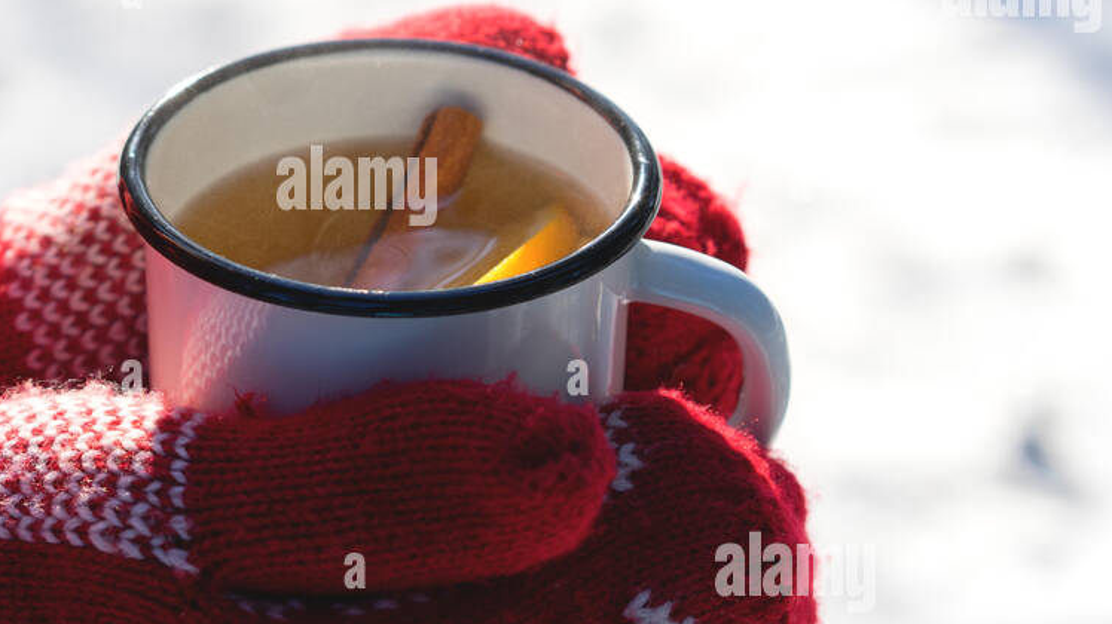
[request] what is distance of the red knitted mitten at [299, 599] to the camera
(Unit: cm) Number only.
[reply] 47.5
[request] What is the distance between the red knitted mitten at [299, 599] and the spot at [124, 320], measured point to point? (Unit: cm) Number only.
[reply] 10.3
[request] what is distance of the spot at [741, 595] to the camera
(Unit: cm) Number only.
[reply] 47.6
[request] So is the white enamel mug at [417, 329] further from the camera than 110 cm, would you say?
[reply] nope
